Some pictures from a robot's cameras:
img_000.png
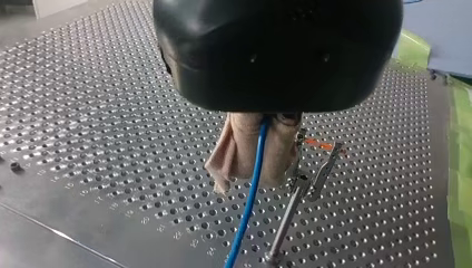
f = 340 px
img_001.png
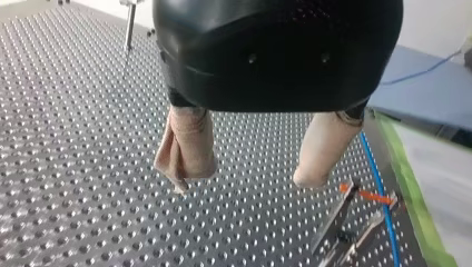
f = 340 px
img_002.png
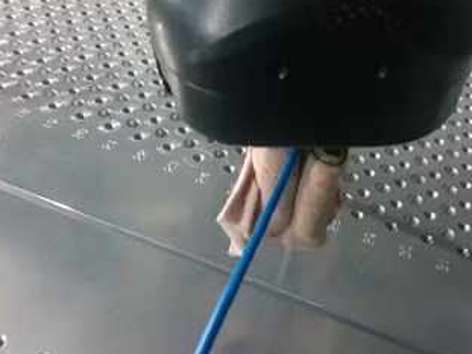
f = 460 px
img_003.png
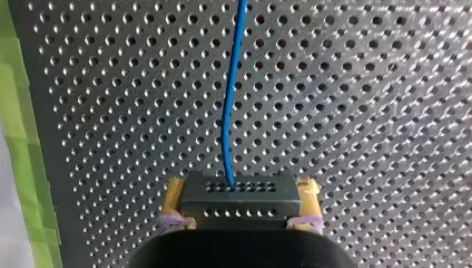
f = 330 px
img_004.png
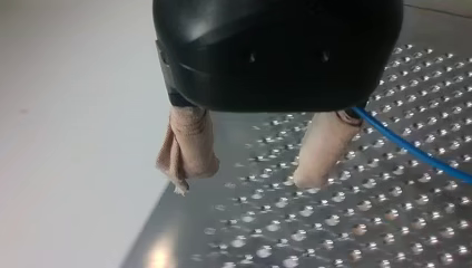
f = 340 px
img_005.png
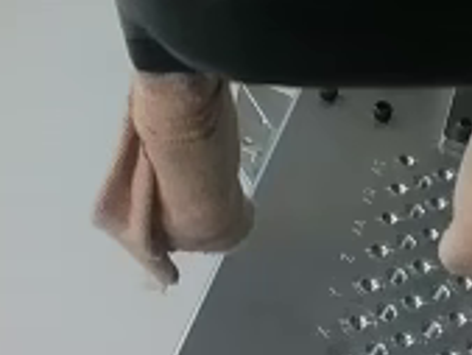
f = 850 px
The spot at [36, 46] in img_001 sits 57.6 cm from the camera.
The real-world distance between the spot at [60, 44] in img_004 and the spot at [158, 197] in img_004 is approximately 22.6 cm.
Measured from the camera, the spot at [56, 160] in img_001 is 37.9 cm away.
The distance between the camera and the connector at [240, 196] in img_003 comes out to 10.7 cm.
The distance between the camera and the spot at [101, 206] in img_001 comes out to 34.7 cm.
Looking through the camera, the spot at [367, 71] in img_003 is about 31.0 cm away.
